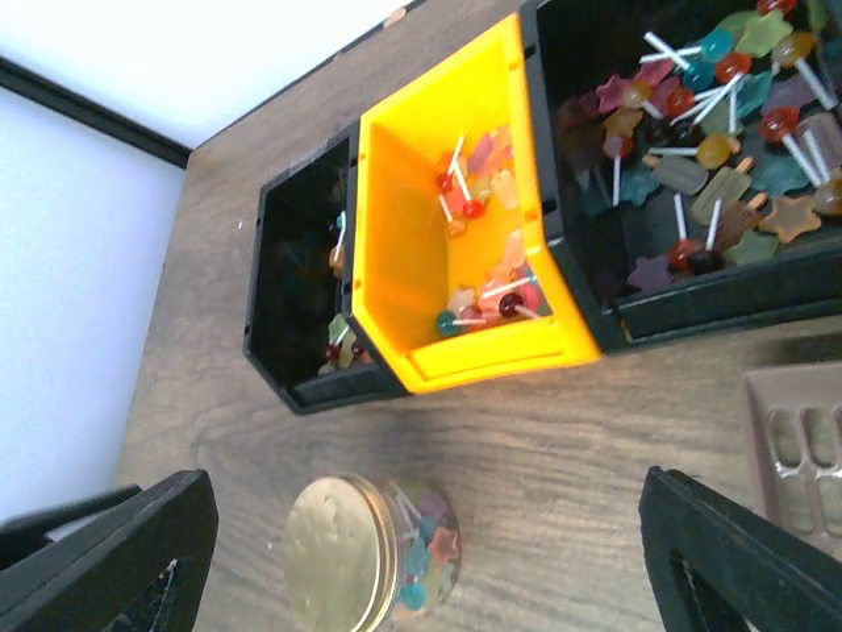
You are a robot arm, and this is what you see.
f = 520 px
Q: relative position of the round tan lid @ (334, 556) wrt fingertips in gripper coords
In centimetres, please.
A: left 4.8; down 16.1; forward 12.1
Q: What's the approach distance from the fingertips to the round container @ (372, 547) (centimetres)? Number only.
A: 11.1
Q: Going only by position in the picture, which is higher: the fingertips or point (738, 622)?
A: the fingertips
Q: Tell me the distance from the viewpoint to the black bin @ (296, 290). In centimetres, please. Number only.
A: 41.0
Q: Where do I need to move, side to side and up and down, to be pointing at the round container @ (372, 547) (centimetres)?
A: left 2.6; down 14.2
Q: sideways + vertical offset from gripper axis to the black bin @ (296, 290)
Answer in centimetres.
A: left 10.3; down 8.4
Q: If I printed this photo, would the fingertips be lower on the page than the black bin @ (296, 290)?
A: yes
